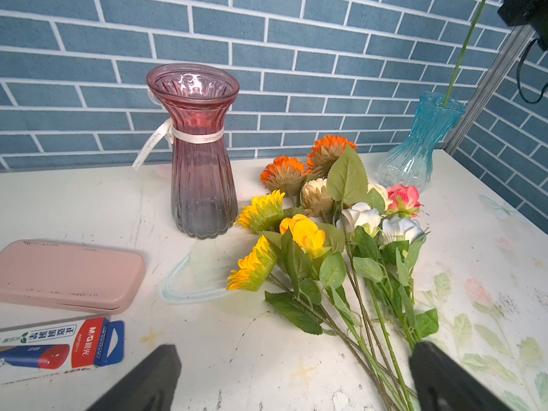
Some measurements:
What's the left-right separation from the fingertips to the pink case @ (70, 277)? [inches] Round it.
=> 10 to the left
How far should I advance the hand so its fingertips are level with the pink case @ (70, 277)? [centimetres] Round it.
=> 16
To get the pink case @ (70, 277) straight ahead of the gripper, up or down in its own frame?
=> down
